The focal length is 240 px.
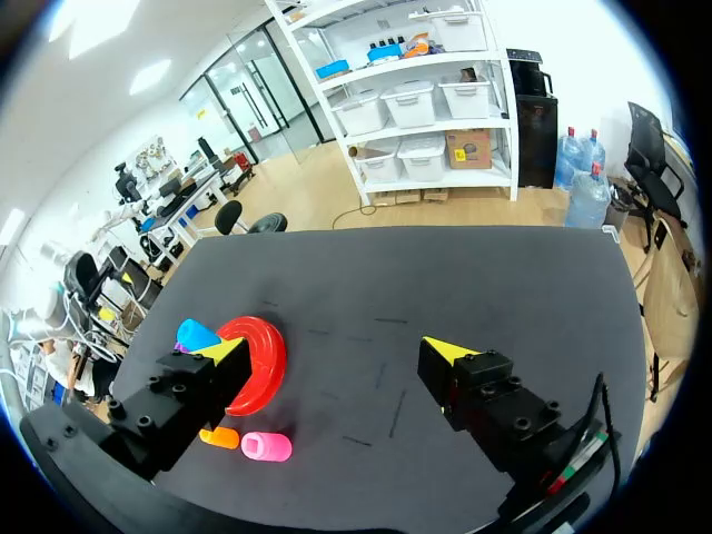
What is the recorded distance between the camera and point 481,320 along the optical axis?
24.0 cm

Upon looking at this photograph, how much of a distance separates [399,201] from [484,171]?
65.1 cm

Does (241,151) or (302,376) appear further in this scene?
(241,151)

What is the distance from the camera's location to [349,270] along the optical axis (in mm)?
386

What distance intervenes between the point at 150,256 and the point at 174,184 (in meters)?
1.89

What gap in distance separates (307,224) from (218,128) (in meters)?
3.79

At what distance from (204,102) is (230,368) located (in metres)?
5.39

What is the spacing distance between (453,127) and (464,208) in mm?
546

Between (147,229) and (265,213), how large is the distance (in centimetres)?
139.8

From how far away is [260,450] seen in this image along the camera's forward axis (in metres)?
0.18

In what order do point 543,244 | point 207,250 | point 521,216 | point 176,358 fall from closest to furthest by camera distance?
point 176,358
point 543,244
point 207,250
point 521,216

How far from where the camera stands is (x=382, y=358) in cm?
26.6

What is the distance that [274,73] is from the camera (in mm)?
2807

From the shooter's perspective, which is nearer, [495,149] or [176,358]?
[176,358]

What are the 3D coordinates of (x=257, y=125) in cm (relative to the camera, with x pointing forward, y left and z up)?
(361.9, 156.7, 248.2)

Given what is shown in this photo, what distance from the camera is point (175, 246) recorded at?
3276 millimetres

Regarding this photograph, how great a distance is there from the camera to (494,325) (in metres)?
0.23

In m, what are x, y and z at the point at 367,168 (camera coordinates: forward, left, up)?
(1.506, -0.168, 0.619)

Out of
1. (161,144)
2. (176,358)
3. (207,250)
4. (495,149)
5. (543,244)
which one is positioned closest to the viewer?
(176,358)

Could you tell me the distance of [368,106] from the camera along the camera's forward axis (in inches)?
45.65

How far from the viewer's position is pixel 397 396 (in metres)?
0.23

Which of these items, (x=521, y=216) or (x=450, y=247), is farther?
(x=521, y=216)

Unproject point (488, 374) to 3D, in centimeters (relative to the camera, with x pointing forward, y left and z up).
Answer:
(6.1, -4.9, -3.9)
